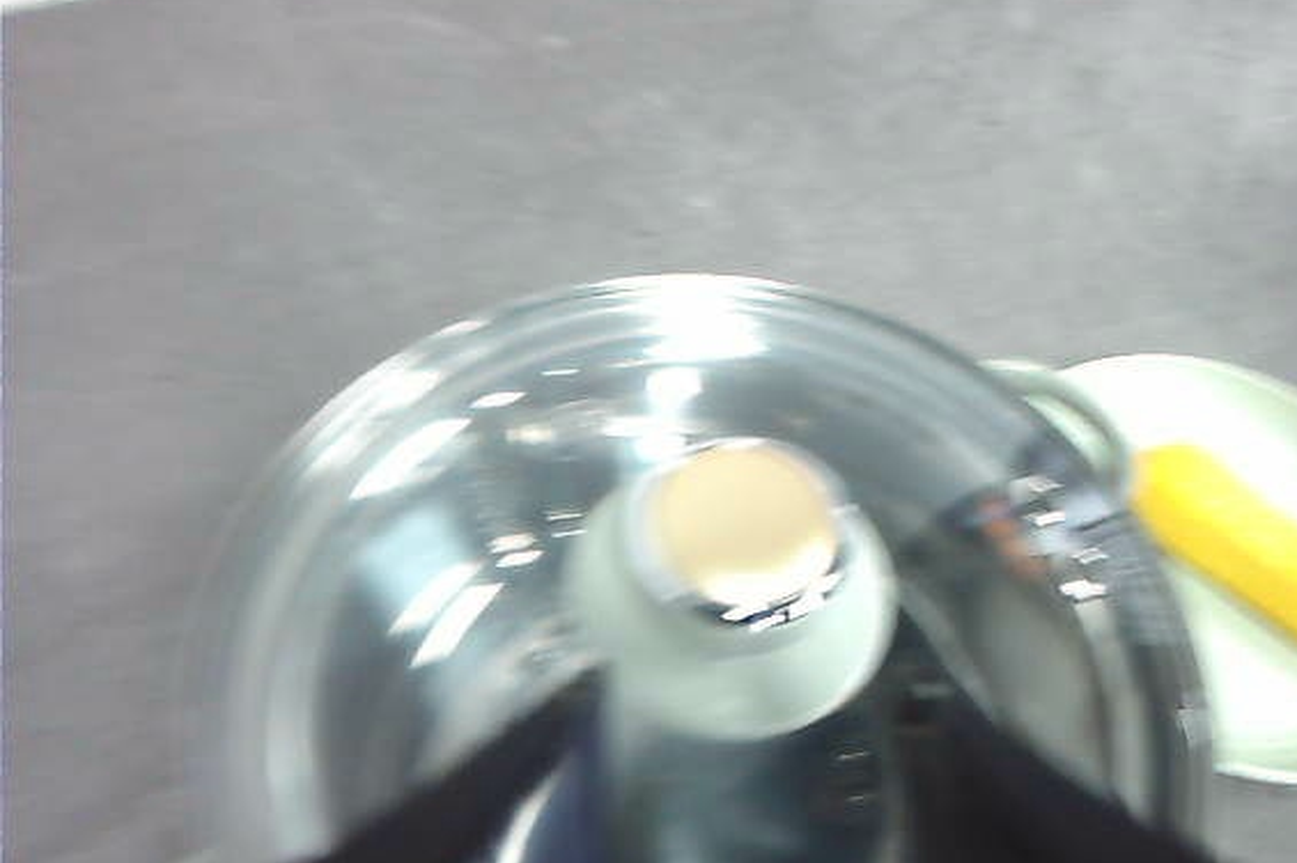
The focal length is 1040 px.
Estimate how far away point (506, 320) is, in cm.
30.3
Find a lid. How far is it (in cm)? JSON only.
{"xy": [738, 499], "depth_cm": 21.3}
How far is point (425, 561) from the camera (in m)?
0.305
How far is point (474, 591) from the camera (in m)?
0.322
